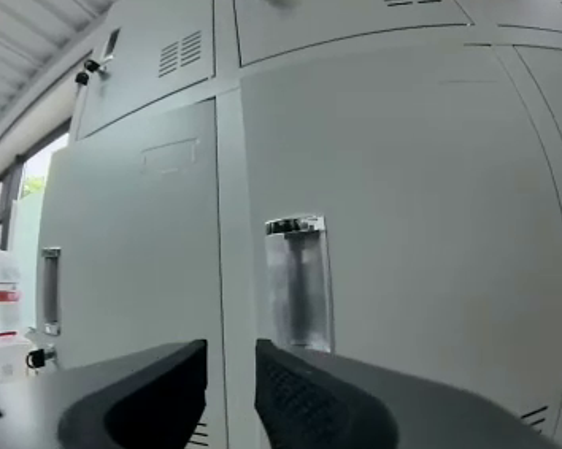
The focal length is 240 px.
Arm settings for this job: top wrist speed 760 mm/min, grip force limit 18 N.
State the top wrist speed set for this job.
The top wrist speed is set to 760 mm/min.
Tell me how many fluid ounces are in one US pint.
16 US fluid ounces
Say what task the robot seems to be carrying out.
It seems to be reaching toward a metal locker, probably to open one of its doors.
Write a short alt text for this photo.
Gripper facing grey metal lockers
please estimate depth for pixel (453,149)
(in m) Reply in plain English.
In camera coordinates, pixel (453,149) has a depth of 0.167 m.
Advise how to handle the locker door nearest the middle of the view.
Hook a fingertip into the recessed handle and pull gently, stopping if the door turns out to be locked.
